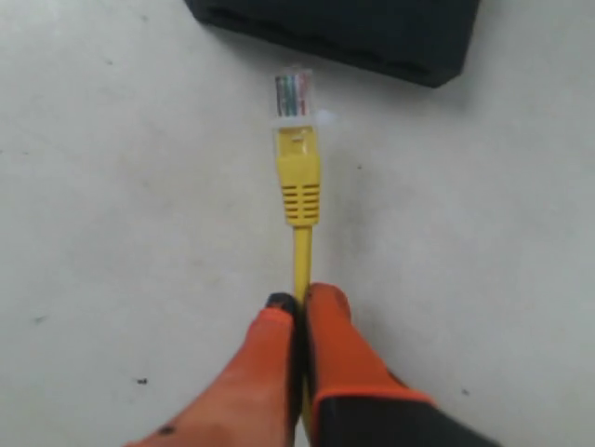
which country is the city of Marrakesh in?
Morocco
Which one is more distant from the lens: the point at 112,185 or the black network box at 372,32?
That's the point at 112,185.
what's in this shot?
An orange and black gripper is holding a yellow network cable with a clear plug, pointing towards a black object on a pale grey surface.
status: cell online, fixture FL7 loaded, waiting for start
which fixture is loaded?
Fixture FL7 is loaded.
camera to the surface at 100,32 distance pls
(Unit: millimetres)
That's 153 millimeters.
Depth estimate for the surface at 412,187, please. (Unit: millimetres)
It's roughly 157 millimeters from the lens.
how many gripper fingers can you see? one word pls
Two
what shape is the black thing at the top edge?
Boxy with rounded corners
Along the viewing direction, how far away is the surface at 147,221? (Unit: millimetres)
154 millimeters, roughly.
